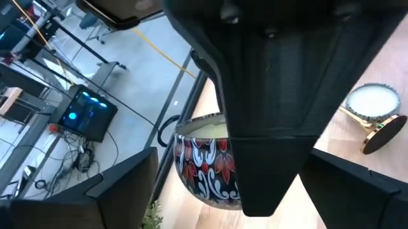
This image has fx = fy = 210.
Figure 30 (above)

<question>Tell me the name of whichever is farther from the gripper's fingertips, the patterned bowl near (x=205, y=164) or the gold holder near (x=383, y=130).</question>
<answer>the gold holder</answer>
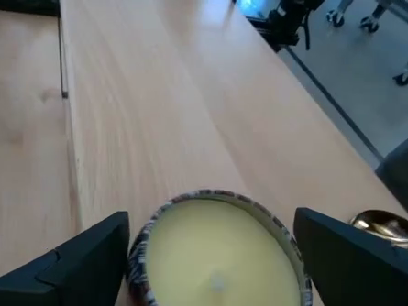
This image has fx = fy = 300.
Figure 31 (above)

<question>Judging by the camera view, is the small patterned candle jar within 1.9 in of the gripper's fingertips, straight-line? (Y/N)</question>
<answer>Y</answer>
